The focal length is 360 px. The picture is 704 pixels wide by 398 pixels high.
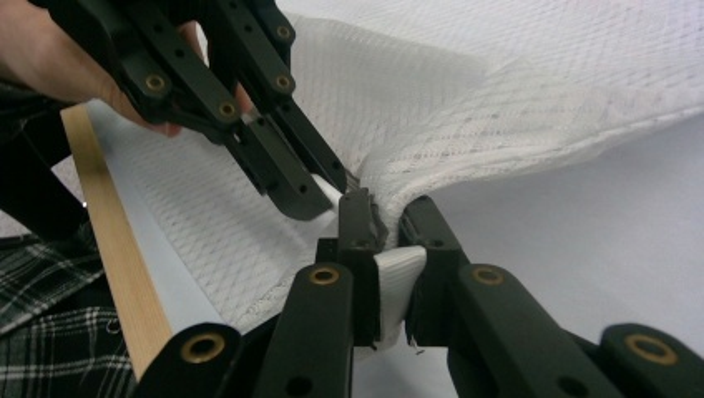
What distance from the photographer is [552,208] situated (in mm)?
159

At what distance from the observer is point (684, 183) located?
0.151m

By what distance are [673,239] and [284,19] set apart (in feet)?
0.575

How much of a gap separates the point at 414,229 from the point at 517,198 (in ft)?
0.340

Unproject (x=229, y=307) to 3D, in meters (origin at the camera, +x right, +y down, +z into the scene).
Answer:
(-0.058, 0.052, 0.171)

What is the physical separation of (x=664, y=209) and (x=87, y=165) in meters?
0.340

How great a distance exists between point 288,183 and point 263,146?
0.048 feet

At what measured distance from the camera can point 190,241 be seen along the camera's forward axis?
19.9 centimetres

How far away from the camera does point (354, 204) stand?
3.79 inches

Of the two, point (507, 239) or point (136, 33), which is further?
point (507, 239)

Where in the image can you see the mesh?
(399, 277)

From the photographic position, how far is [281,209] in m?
0.131

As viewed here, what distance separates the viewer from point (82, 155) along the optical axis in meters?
0.266

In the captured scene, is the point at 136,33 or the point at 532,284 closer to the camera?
the point at 136,33

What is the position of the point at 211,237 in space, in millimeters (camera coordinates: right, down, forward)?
(-76, 21, 196)

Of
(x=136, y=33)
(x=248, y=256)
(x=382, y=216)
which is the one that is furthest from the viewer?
(x=248, y=256)

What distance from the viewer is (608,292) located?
13.7 cm

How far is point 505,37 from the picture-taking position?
0.729ft
